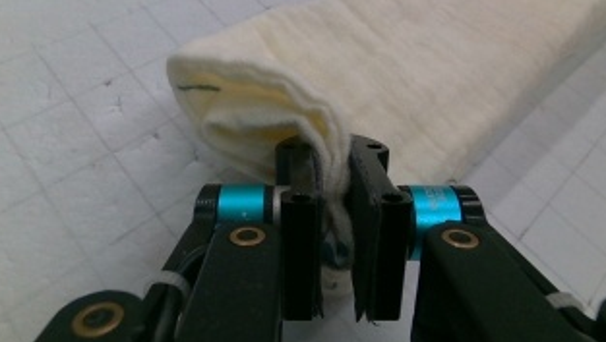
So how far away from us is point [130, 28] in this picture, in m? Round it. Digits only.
0.14
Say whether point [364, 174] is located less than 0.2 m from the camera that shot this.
Yes
